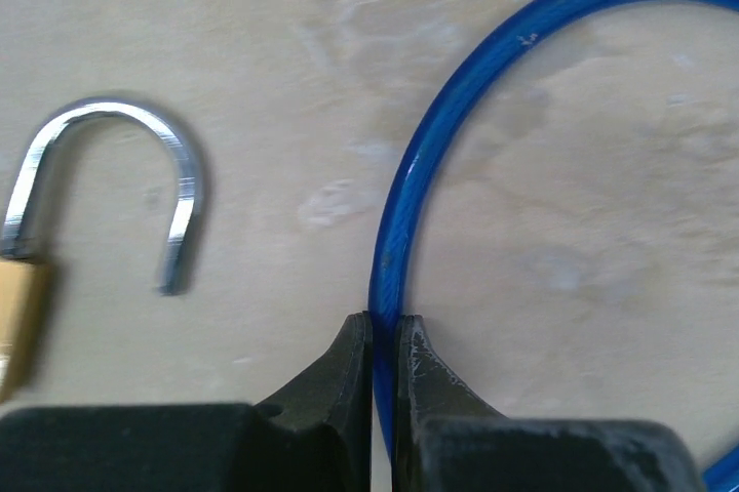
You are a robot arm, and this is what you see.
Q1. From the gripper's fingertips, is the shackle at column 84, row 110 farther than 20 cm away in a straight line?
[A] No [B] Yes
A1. [A] No

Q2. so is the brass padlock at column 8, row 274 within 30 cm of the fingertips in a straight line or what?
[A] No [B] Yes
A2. [B] Yes

